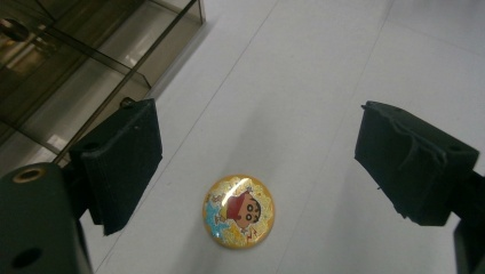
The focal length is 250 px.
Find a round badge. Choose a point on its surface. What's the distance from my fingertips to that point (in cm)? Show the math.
Where the fingertips would meet: at (253, 126), depth ≈ 10.8 cm
Round badge: at (238, 209), depth ≈ 15.0 cm
Ahead = object depth - fingertip depth = 15.0 - 10.8 = 4.2 cm
Right of the fingertips ≈ -0.7 cm
Down from the fingertips ≈ 4.8 cm
Straight-line distance = √(ahead² + right² + down²) = √(4.2² + (-0.7)² + 4.8²) = 6.4 cm
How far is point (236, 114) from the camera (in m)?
0.18
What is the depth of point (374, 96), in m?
0.19
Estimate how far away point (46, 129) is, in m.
0.17
